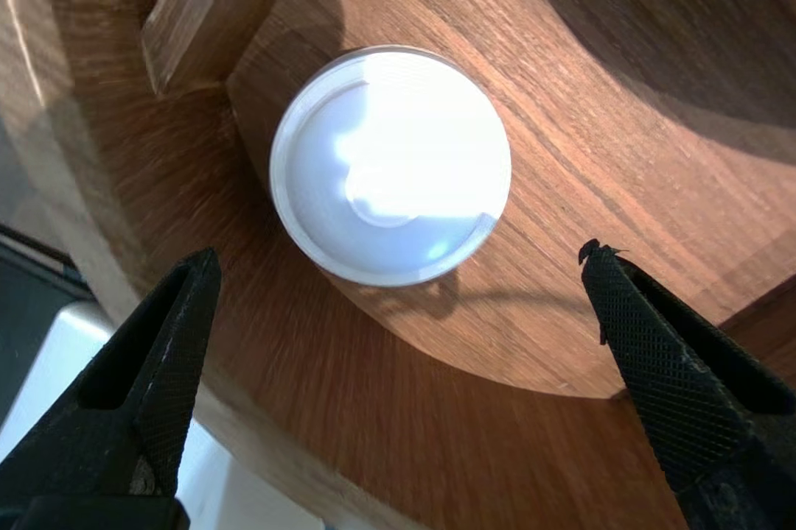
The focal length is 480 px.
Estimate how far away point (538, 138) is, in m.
0.195
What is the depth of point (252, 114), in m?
0.204
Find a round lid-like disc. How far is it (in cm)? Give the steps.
Location: (390, 166)
Endpoints: (300, 89), (478, 248)
Span in pixels = sqrt((478 - 300)^2 + (248 - 89)^2) = 239 px
Actual span: about 7.7 cm
Depth = focal length * actual span / span in pixels = 480 * 7.7 / 239 = 15.5 cm
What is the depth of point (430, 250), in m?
0.159
